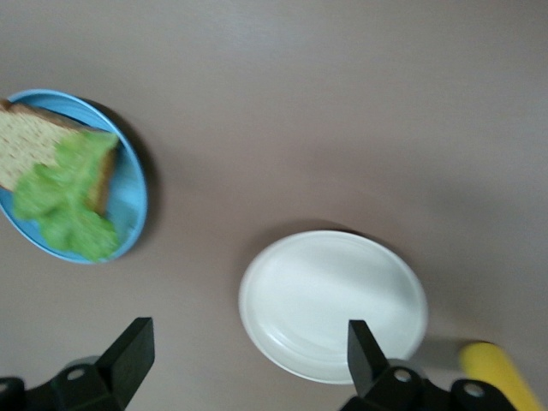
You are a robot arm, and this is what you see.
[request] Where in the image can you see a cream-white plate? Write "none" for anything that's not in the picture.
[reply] (x=333, y=305)
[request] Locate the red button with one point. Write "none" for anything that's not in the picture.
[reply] none
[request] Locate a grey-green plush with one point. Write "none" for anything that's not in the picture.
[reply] none
